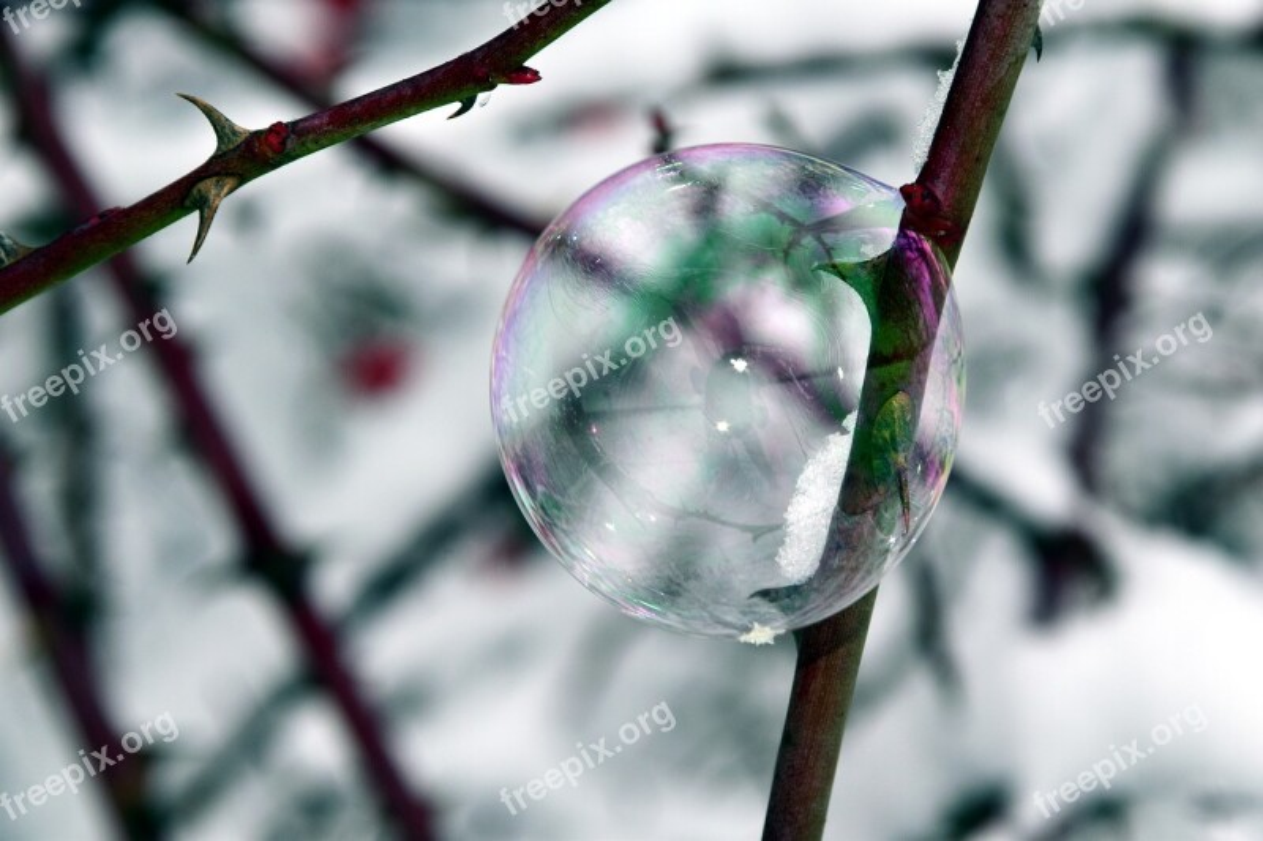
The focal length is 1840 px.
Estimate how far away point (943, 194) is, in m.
0.190
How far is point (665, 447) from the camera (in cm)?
19.5
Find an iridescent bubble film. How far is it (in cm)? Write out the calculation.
Location: (723, 392)
Edge pixels: (719, 145), (728, 633)
Size in pixels = √((728 - 719)² + (633 - 145)²) = 488 px
True size ≈ 5.2 cm
Depth = focal length × true size / size in pixels = 1840 × 5.2 / 488 = 19.6 cm
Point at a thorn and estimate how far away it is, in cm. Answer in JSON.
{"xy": [209, 204], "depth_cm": 17.2}
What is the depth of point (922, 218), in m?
0.187
